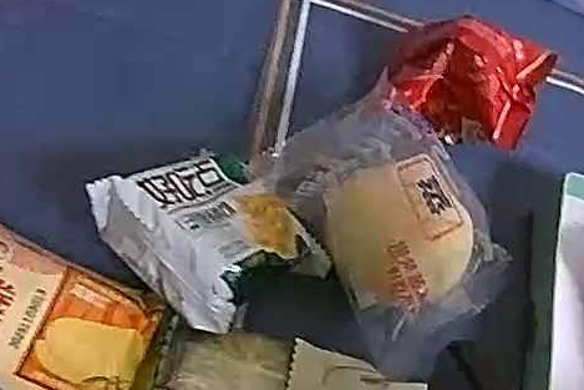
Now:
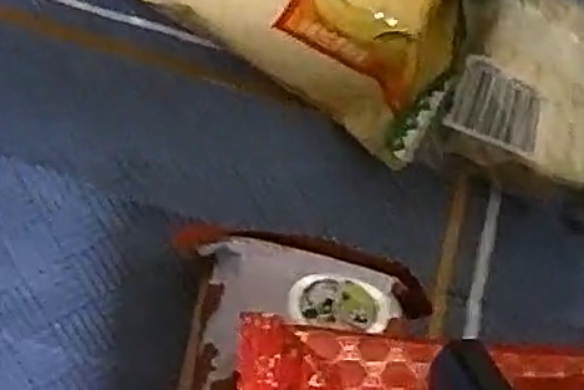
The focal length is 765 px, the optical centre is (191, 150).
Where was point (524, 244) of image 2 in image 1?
out of view
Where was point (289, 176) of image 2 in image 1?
out of view
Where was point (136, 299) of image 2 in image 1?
out of view
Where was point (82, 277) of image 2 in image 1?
out of view
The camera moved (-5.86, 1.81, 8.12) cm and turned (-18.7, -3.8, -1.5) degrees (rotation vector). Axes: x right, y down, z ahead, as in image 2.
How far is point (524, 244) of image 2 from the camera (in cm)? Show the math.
In image 1: out of view, so can't triangulate
Depth by eye ≈ 18.1 cm
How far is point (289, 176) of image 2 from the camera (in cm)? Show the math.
In image 1: out of view, so can't triangulate
Depth by eye ≈ 17.7 cm
